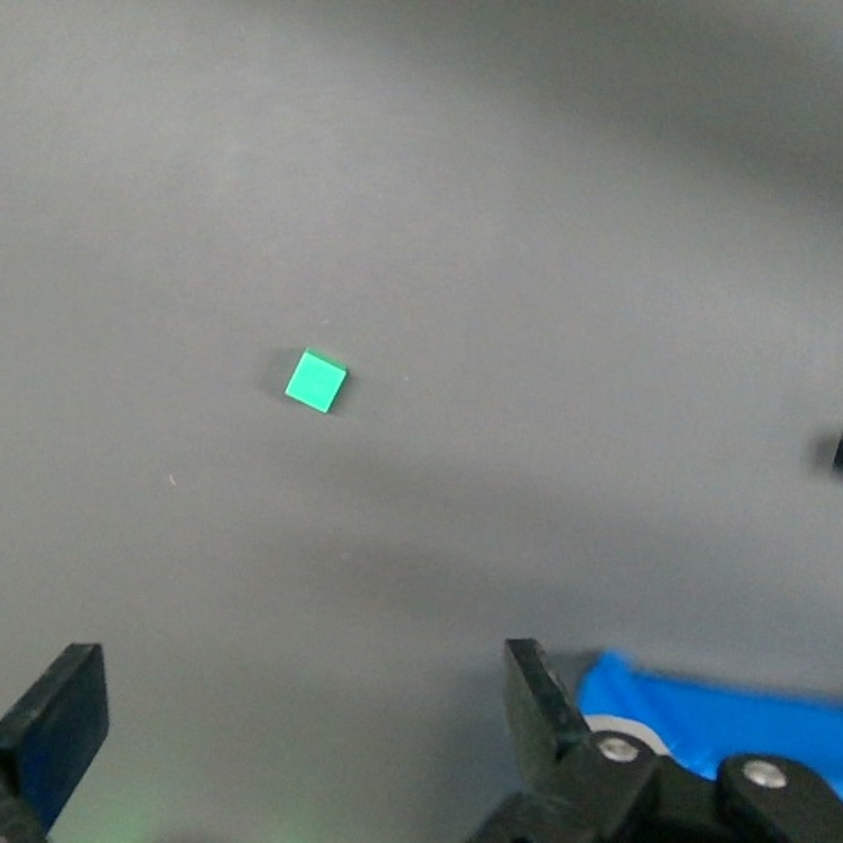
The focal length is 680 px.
Query: Please report the distance between the fingertips and the green cube near <318, 376>. Measure in mm. Number only.
Result: 373
